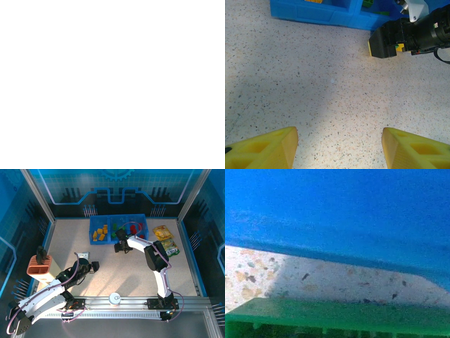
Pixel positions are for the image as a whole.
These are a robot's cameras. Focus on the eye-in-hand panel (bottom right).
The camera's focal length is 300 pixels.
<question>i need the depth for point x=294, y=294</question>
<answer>About 9.2 centimeters</answer>
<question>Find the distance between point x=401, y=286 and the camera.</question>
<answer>About 8.9 centimeters</answer>
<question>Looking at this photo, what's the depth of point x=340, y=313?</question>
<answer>About 7.7 centimeters</answer>
